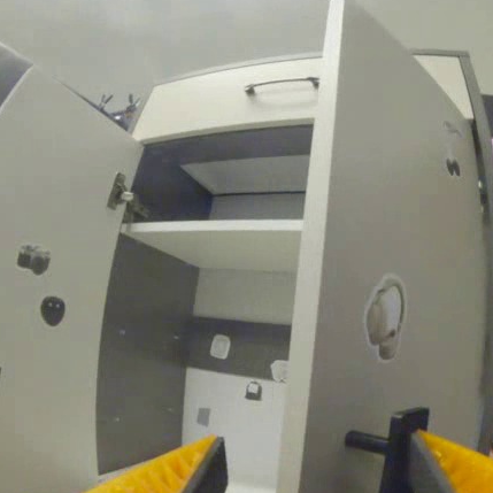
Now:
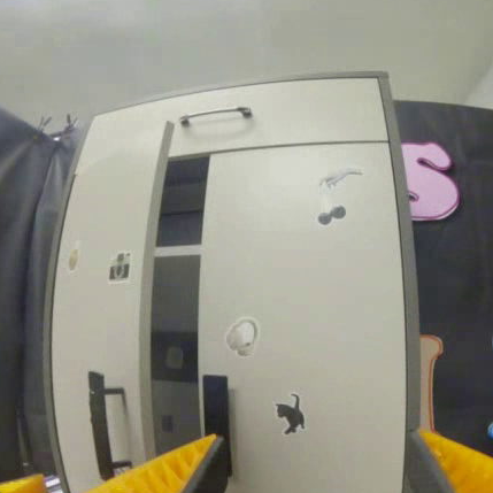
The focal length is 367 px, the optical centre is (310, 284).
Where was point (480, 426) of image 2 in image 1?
out of view
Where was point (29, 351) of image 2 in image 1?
hidden
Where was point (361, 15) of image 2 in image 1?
[432, 12]
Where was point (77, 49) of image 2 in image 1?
[144, 37]
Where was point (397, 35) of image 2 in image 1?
[469, 33]
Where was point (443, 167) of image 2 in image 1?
out of view
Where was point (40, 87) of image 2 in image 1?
[106, 73]
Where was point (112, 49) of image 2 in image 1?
[179, 38]
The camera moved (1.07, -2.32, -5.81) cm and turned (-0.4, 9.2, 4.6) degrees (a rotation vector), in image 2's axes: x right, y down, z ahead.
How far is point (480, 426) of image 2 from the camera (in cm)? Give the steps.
In image 1: out of view, so can't triangulate
Depth by eye ≈ 73.0 cm
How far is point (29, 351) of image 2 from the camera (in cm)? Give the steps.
In image 1: hidden, so can't triangulate
Depth by eye ≈ 66.0 cm
